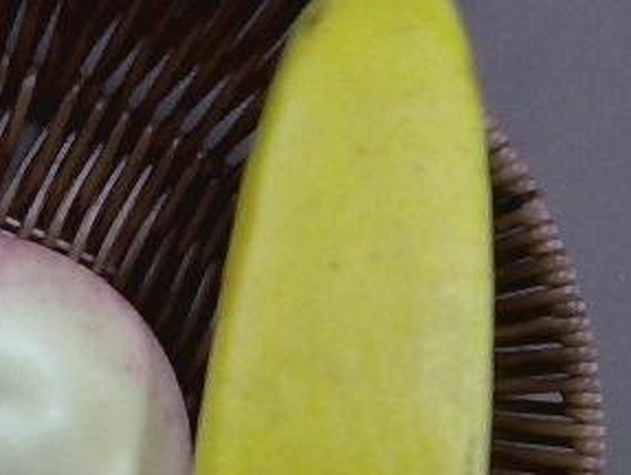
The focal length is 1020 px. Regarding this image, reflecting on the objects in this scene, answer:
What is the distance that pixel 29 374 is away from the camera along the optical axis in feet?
0.462

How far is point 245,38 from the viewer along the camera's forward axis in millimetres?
190

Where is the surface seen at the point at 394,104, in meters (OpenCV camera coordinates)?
(0.010, -0.017, 0.133)

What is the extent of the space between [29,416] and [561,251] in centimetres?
10.6

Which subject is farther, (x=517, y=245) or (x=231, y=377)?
(x=517, y=245)

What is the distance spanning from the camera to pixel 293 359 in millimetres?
119

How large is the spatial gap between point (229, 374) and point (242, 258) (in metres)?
0.015

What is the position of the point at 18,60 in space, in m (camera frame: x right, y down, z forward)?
(-0.058, -0.035, 0.196)

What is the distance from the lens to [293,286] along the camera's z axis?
12.2 centimetres

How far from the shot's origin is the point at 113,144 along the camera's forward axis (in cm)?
20.5

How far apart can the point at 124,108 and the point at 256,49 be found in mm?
31

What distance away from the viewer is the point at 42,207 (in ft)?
0.667

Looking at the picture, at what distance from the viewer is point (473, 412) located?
118mm

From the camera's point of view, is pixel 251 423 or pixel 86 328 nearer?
pixel 251 423

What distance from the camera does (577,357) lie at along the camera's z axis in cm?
20.0

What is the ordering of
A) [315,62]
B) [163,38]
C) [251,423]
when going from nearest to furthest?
[251,423] < [315,62] < [163,38]

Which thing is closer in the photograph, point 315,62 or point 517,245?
point 315,62

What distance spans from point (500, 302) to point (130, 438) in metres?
0.085

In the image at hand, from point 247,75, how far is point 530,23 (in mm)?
77

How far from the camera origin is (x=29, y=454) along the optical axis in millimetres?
139

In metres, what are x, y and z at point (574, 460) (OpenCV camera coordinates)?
(0.050, 0.044, 0.203)

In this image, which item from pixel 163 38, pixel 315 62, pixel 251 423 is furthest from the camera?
pixel 163 38

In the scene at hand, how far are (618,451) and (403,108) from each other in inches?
6.02
